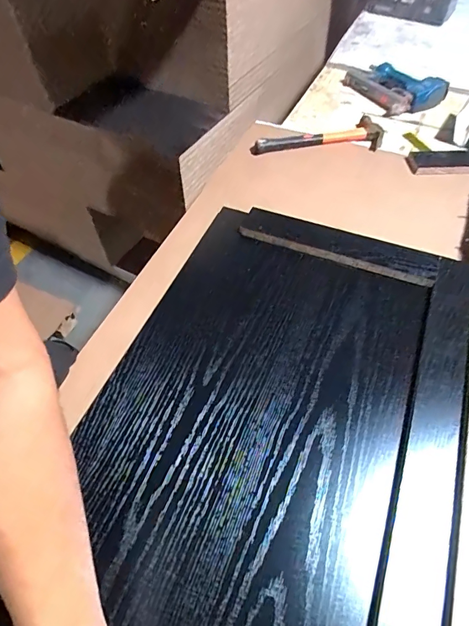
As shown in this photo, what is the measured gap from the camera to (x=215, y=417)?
479mm

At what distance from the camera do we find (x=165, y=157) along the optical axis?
3.369 ft

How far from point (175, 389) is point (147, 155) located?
2.461 feet

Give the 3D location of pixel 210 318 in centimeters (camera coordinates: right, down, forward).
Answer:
(-3.3, 0.7, 57.0)

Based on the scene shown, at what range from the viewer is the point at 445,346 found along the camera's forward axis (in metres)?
0.510

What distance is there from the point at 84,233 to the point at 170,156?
23.98 inches

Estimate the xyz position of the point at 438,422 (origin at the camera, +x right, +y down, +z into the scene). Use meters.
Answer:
(0.220, 0.118, 0.451)

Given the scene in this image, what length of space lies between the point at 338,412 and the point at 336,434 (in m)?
0.026

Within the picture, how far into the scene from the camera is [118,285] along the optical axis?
1734 millimetres

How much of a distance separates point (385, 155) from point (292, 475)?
0.617 m

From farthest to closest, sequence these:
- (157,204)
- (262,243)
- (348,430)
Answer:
(157,204) → (262,243) → (348,430)

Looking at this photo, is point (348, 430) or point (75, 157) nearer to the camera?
point (348, 430)

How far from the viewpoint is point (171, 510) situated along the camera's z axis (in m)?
0.425

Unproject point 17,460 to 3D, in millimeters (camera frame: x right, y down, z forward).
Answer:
(-128, 87, 247)

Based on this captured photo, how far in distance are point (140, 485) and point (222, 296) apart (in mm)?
273

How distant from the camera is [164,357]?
526mm

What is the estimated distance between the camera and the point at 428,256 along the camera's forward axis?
0.587 metres

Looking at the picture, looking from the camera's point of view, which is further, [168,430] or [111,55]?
[111,55]

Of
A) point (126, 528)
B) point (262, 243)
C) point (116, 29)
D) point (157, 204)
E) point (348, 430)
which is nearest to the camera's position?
point (126, 528)

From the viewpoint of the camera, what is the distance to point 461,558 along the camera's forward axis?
15.08 inches

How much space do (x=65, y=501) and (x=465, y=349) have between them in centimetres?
45.2

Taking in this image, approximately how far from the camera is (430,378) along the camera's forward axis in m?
0.491

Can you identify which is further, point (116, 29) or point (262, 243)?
point (116, 29)
